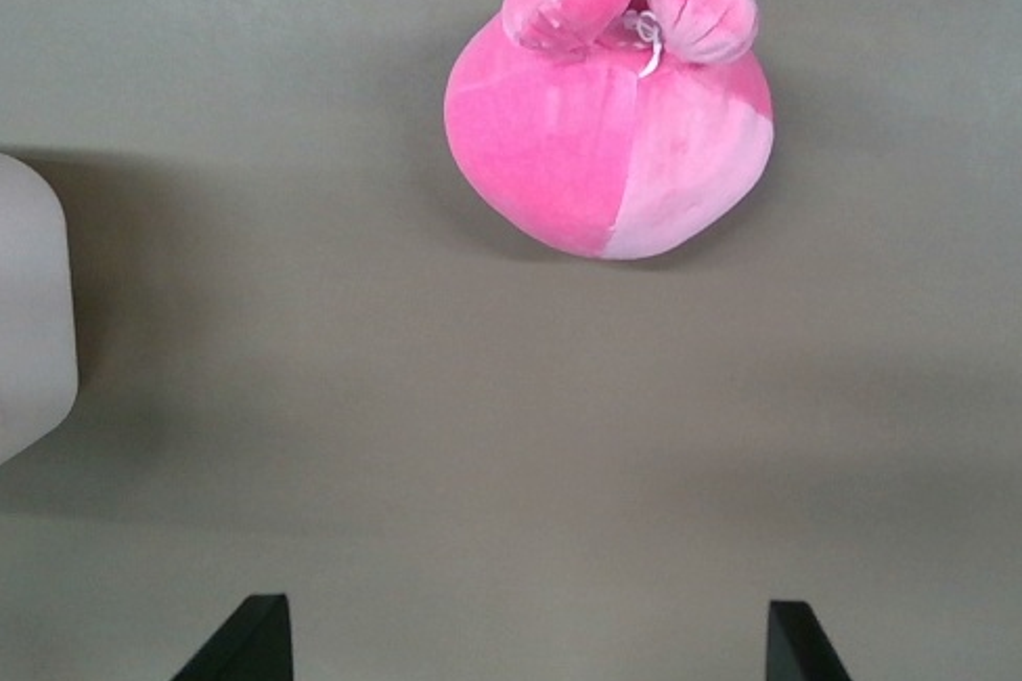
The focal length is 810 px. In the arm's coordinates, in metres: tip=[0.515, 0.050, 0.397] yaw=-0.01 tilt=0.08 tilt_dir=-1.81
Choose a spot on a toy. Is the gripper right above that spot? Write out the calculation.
Toy: at (608, 114)
Going straight down, the gripper lands at: (580, 299)
Error right in the picture ≈ 0.018 m
Error up in the picture ≈ 0.115 m
Picture right, in the arm's axes = (cos(yaw), sin(yaw)) = (cos(-0.01), sin(-0.01)) = (1.000, -0.010)
Picture up, in the arm's axes = (-sin(yaw), cos(yaw)) = (0.010, 1.000)
Move = error right × picture right + error up × picture up = 0.018 × (1.000, -0.010) + 0.115 × (0.010, 1.000) = (0.019, 0.115) m
Goal = tip + move = (0.515, 0.050) + (0.019, 0.115) = (0.534, 0.165) m
Length of the move = √(0.019² + 0.115²) = 0.117 m
Lined up (within 0.02 m)? 0.117 ≥ 0.02, so no
